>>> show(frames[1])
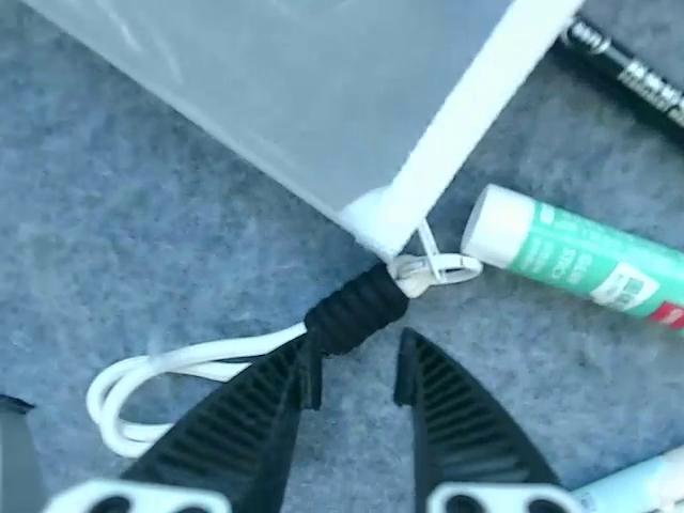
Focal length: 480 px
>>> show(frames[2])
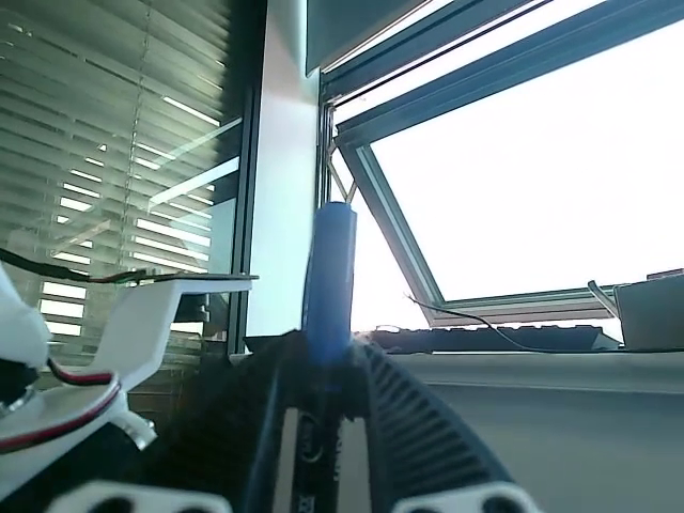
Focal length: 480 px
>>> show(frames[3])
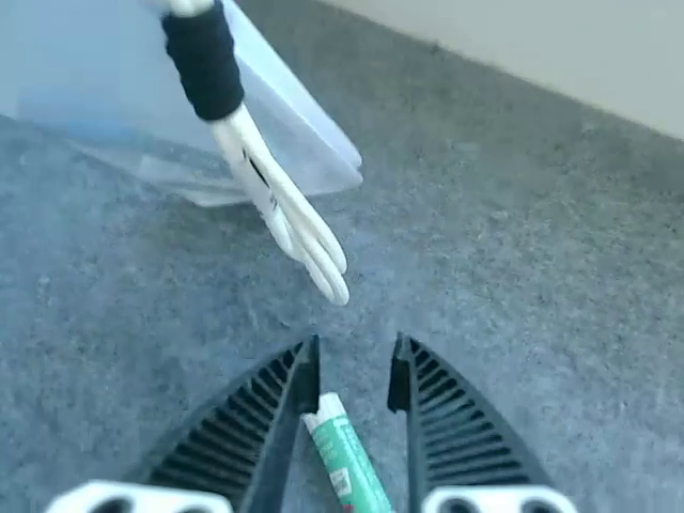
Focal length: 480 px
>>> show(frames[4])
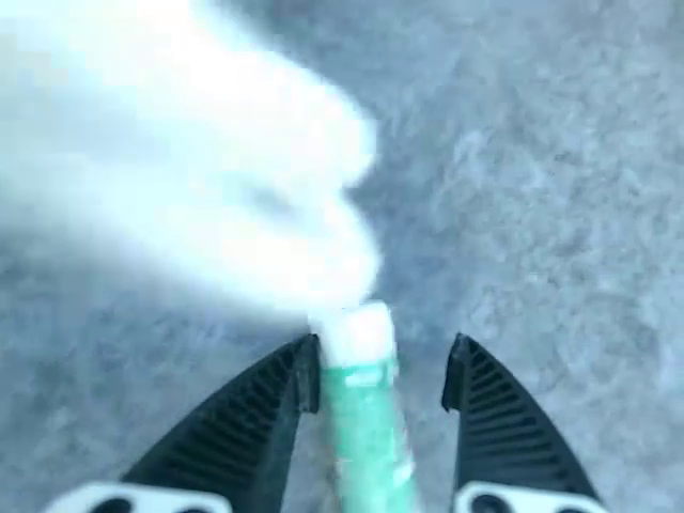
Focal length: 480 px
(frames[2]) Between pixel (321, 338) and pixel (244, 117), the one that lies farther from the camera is pixel (244, 117).
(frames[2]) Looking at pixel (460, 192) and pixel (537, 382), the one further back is pixel (460, 192).
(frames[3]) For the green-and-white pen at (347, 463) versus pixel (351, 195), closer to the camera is the green-and-white pen at (347, 463).
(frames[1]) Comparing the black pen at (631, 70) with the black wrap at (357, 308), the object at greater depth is the black wrap.
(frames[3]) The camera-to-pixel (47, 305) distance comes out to 0.27m.
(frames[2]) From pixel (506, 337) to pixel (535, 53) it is 0.51m.
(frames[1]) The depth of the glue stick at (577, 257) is 0.12m.
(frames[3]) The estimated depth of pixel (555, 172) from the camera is 0.36m.
